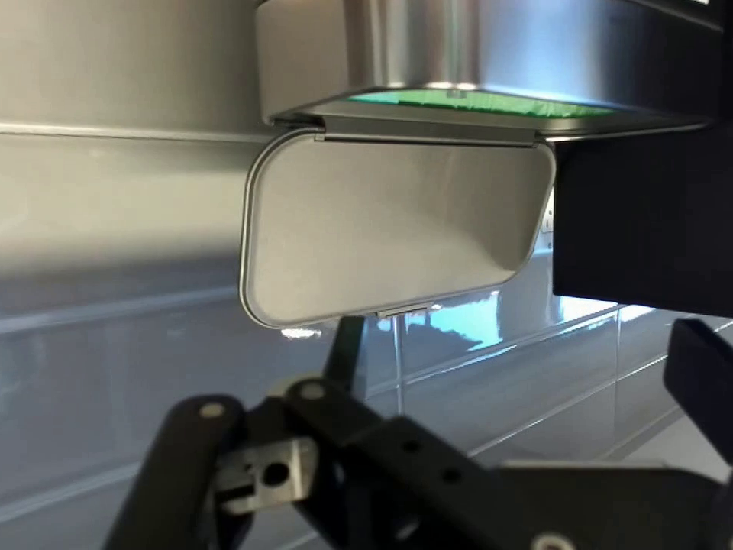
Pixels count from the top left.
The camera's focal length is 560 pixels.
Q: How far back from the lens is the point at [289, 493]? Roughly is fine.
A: about 12cm
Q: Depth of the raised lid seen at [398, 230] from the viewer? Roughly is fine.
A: about 34cm
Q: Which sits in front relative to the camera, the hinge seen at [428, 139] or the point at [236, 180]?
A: the hinge seen at [428, 139]
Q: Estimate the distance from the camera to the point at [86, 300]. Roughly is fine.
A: about 34cm
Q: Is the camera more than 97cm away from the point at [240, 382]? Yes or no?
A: no
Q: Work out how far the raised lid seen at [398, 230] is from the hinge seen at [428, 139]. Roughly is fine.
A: about 6cm
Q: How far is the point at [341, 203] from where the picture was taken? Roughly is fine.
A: about 31cm
